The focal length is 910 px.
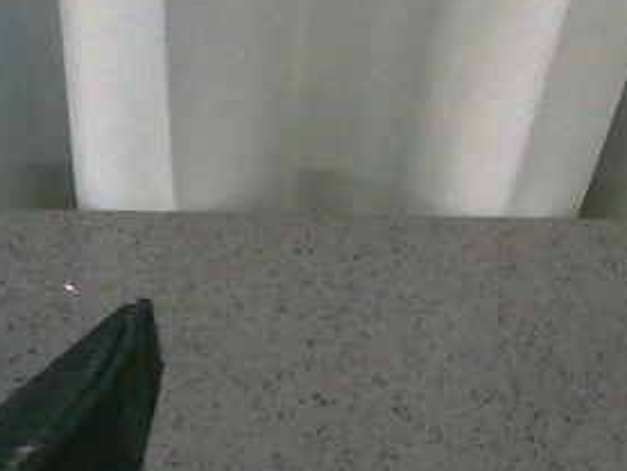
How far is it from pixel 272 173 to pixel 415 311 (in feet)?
0.32

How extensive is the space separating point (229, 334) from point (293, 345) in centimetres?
2.5

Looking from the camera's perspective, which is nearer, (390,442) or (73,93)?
(390,442)

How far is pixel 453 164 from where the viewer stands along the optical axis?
0.42 meters

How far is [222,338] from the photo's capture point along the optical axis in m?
0.36

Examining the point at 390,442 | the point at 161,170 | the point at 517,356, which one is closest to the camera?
the point at 390,442

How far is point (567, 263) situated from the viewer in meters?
0.41

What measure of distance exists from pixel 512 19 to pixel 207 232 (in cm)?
16.2

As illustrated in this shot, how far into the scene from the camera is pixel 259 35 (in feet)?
1.20

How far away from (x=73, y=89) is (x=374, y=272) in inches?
5.81

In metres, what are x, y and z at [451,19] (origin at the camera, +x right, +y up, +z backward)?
(0.060, 0.094, -0.383)

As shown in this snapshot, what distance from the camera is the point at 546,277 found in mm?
403

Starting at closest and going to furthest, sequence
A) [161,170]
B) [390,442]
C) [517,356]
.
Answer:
[390,442], [517,356], [161,170]

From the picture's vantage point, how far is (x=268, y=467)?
0.32m

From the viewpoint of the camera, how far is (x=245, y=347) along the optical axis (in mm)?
358

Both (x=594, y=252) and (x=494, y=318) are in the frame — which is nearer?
(x=494, y=318)

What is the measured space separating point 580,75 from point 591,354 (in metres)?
0.12

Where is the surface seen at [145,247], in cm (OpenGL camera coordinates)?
(-7.1, -0.5, -39.7)

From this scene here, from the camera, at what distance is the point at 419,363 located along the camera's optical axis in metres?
0.36

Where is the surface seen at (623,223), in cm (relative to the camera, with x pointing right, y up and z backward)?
(15.4, 0.6, -43.8)

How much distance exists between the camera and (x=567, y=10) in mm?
346

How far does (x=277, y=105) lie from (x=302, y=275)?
0.249ft

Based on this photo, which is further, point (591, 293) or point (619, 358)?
point (591, 293)
